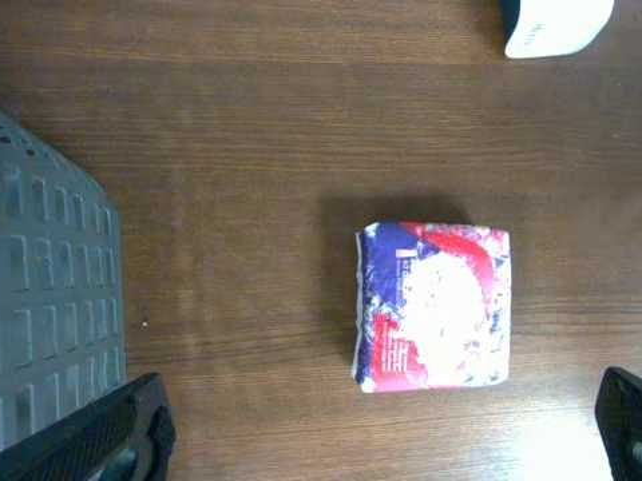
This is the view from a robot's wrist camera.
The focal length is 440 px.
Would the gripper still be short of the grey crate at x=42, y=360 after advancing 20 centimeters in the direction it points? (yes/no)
no
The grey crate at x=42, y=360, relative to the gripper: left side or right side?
For the grey crate at x=42, y=360, it's left.
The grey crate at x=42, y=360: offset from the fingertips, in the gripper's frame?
The gripper should go 18.3 centimeters left, 8.5 centimeters down and 10.6 centimeters forward.
